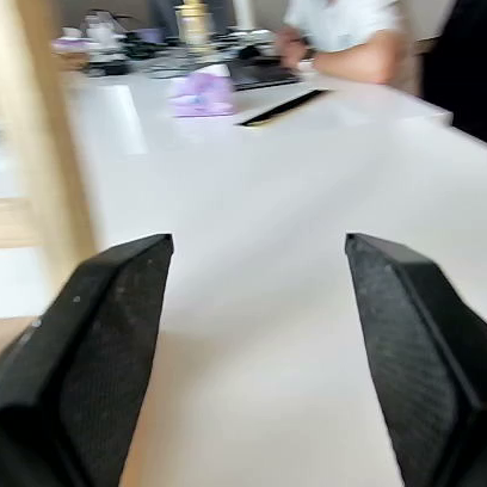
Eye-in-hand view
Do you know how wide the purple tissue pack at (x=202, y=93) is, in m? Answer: 0.120 metres.
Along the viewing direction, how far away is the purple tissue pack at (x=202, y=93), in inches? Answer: 27.0 inches.
